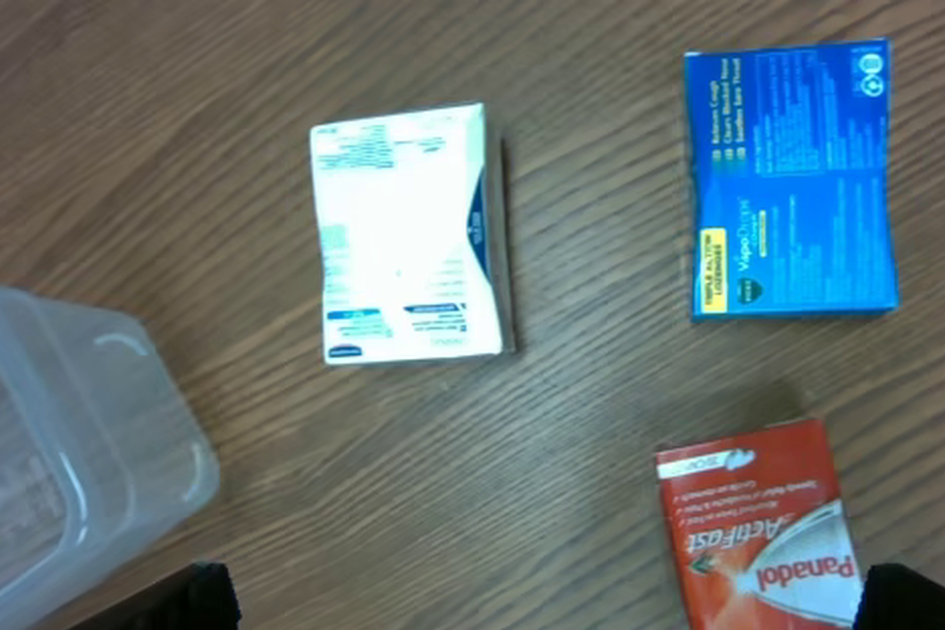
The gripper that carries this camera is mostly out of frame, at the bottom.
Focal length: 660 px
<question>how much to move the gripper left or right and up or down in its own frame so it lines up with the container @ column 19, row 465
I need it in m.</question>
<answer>0.286 to the left, then 0.129 down</answer>
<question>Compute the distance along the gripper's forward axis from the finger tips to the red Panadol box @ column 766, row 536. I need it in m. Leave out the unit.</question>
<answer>0.142</answer>
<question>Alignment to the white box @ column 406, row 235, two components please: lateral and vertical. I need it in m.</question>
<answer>0.059 to the left, then 0.002 up</answer>
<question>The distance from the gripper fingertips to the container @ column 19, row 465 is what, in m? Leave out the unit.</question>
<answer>0.387</answer>
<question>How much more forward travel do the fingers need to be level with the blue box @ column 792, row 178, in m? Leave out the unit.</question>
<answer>0.203</answer>
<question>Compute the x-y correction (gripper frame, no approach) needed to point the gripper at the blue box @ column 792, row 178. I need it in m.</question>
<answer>0.103 to the right, then 0.028 up</answer>
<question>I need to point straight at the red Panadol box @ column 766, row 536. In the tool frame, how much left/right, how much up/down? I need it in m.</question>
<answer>0.092 to the right, then 0.105 down</answer>
